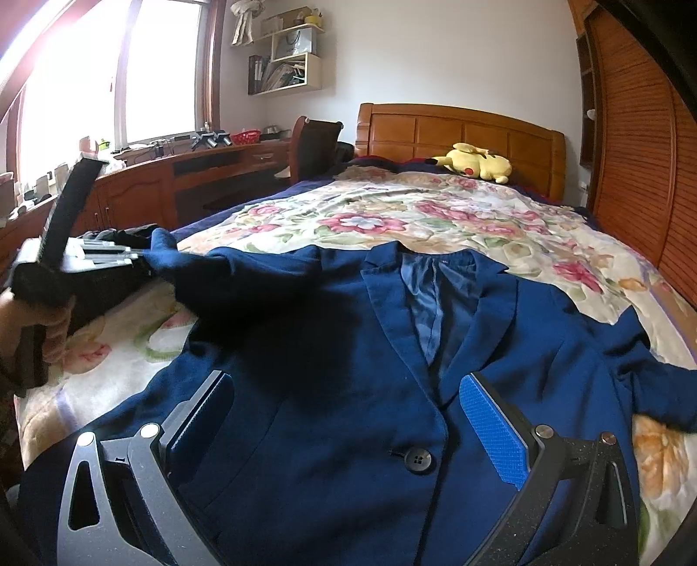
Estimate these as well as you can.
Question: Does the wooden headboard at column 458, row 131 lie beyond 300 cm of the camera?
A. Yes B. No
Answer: B.

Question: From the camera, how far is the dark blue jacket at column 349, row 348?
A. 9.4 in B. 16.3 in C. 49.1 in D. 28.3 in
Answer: A.

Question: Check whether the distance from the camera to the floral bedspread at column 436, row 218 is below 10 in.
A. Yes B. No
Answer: B.

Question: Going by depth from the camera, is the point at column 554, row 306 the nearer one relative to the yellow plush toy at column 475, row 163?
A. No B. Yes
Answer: B.

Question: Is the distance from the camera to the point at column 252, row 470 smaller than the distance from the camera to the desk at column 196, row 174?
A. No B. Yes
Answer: B.

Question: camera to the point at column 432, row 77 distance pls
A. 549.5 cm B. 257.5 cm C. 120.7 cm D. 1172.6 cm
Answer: C.

